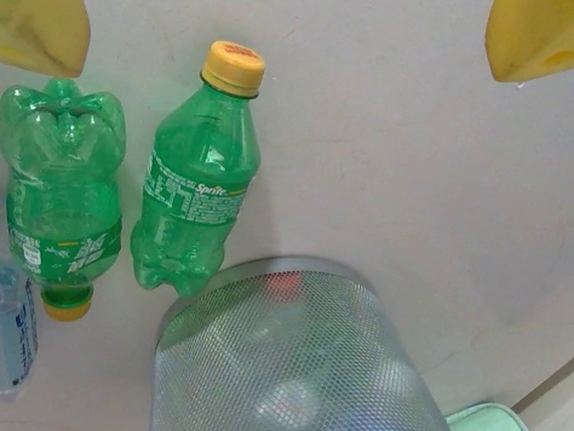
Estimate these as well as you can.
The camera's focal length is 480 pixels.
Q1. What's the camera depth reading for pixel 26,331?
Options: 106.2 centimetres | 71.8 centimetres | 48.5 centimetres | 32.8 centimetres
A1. 32.8 centimetres

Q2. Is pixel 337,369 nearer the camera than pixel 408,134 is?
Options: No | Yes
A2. Yes

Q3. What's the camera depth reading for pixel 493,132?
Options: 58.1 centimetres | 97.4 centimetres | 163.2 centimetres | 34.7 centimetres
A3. 34.7 centimetres

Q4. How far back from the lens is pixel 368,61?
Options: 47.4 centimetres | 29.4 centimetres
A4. 29.4 centimetres

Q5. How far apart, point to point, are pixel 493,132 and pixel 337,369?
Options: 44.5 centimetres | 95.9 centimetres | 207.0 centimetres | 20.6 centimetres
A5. 20.6 centimetres

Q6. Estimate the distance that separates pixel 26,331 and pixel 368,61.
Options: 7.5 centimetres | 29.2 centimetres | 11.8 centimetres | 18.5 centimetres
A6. 29.2 centimetres

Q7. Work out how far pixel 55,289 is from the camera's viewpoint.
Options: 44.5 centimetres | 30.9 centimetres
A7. 30.9 centimetres

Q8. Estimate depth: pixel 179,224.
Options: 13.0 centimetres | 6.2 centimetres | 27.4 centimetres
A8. 27.4 centimetres

